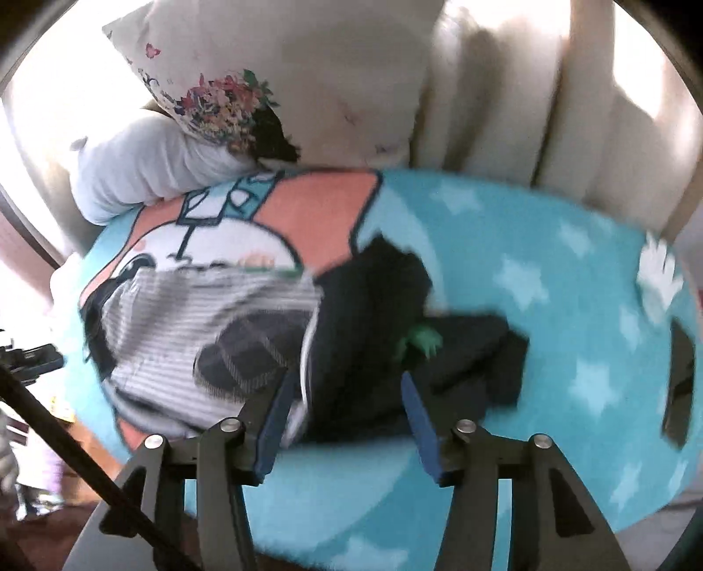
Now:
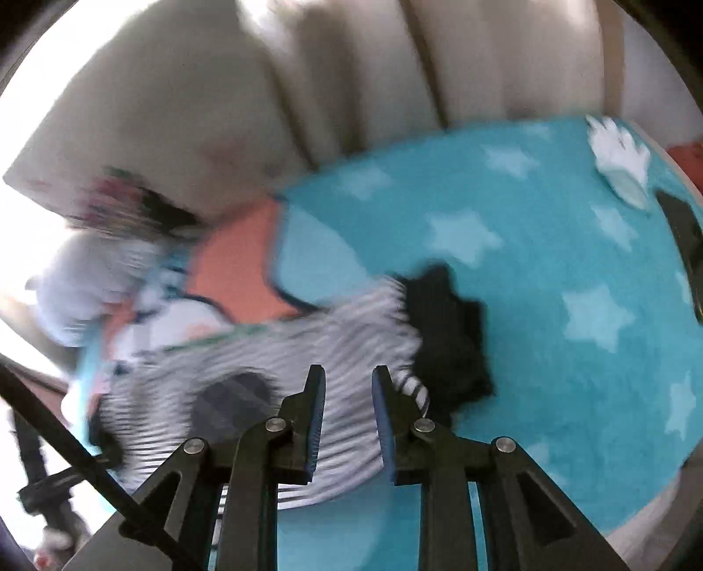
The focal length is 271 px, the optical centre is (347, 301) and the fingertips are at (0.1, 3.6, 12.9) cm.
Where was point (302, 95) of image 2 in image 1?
[441, 102]
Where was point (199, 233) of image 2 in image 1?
[288, 170]
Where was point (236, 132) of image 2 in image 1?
[372, 101]
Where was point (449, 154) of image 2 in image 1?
[532, 209]
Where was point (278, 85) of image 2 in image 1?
[429, 83]
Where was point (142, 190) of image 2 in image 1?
[260, 102]
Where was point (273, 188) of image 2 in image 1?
[374, 163]
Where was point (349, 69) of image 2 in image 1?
[487, 102]
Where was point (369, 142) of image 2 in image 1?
[468, 167]
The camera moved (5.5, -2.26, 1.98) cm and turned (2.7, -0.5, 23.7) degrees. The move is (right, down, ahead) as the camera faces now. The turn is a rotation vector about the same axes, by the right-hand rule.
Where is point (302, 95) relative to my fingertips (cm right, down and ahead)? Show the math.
In image 1: (441, 102)
Lens distortion: too large to triangulate
Depth ≈ 19.3 cm
Right of the camera ≈ -4.2 cm
Down from the camera ≈ -19.0 cm
From the fingertips = (right, down, depth) - fingertips = (-4.2, -19.0, 19.3) - (0.1, 3.6, 12.9) = (-4.3, -22.6, 6.4) cm
If I closed now, would that point be between the fingertips? no
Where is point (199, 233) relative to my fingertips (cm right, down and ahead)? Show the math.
In image 1: (288, 170)
Lens distortion: too large to triangulate
Depth ≈ 26.8 cm
Right of the camera ≈ -16.9 cm
Down from the camera ≈ -7.9 cm
From the fingertips = (right, down, depth) - fingertips = (-16.9, -7.9, 26.8) - (0.1, 3.6, 12.9) = (-17.0, -11.5, 13.9) cm
If I closed now, would that point be between the fingertips? no
